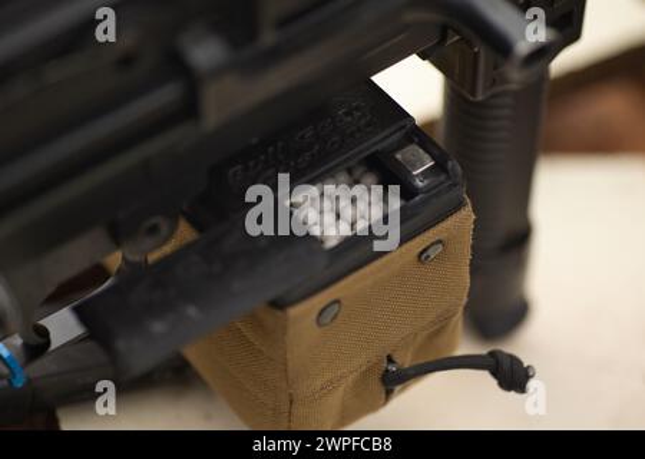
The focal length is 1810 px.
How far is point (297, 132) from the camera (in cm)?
73.6
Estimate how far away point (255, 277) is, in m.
0.683
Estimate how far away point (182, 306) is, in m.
0.676
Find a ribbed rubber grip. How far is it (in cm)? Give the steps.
Position in the image: (496, 192)
Endpoints: (496, 95), (496, 336)
Size in the image = 336 - 95 = 241 px
Actual size ≈ 11.4 cm
Distance = focal length * actual size / size in the image = 1810 * 11.4 / 241 = 85.6 cm
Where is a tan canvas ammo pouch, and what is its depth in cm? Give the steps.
Position in the image: (343, 340)
Endpoints: (225, 398), (469, 260)
Size in the image = sqrt((469 - 225)^2 + (398 - 260)^2) = 280 px
Actual size ≈ 11.6 cm
Distance = focal length * actual size / size in the image = 1810 * 11.6 / 280 = 75.0 cm
